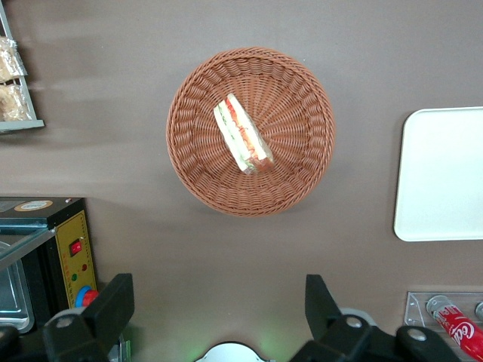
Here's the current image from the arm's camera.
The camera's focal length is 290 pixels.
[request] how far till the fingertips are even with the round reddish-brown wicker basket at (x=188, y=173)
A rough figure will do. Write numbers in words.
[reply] thirty-eight centimetres
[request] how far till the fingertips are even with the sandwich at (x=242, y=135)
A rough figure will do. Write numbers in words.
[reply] thirty-two centimetres
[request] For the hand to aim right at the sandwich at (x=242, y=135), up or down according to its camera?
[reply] up
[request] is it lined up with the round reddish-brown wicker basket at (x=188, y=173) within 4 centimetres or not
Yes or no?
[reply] no
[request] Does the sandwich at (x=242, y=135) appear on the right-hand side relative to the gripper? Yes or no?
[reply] yes
